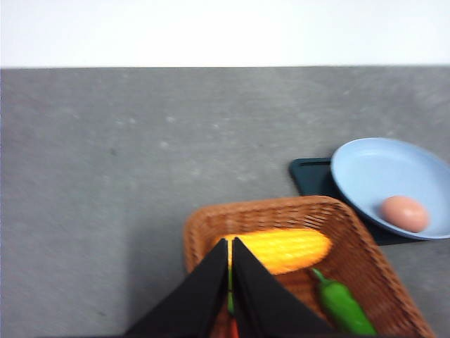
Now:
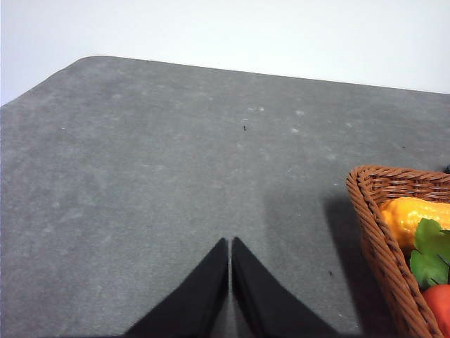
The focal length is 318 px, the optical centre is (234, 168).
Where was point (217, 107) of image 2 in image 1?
[84, 127]
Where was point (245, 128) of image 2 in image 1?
[113, 152]
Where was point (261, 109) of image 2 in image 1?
[132, 121]
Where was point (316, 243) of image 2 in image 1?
[170, 277]
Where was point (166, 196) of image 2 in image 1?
[28, 262]
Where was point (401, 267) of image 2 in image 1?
hidden
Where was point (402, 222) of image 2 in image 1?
hidden
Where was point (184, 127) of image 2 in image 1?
[46, 165]
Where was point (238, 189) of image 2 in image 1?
[103, 234]
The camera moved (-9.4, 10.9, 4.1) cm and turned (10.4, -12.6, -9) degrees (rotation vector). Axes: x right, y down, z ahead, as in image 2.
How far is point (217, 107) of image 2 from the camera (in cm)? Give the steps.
Same point in image 1: (84, 127)
Lens distortion: small
With the camera's turn undone = (84, 127) rotated by (-10.4, 12.6, 9) degrees = (167, 170)
Parallax in y = 170 - 107 = 63 px
Pixels from centre = 170 - 168 = 2 px
Depth = (focal length × move down - pixels from centre × move ahead) / parallax = (318 × 10.9 - 2 × 4.1) / 63 = (3466.2 - 8.2) / 63 = 3458 / 63 = 54.9 cm
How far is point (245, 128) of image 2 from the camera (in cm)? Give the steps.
Same point in image 1: (113, 152)
Lens distortion: small
With the camera's turn undone = (113, 152) rotated by (-10.4, 12.6, 9) degrees = (187, 197)
Parallax in y = 197 - 128 = 69 px
Pixels from centre = 197 - 168 = 29 px
Depth = (focal length × move down - pixels from centre × move ahead) / parallax = (318 × 10.9 - 29 × 4.1) / 69 = (3466.2 - 118.9) / 69 = 3347.3 / 69 = 48.5 cm
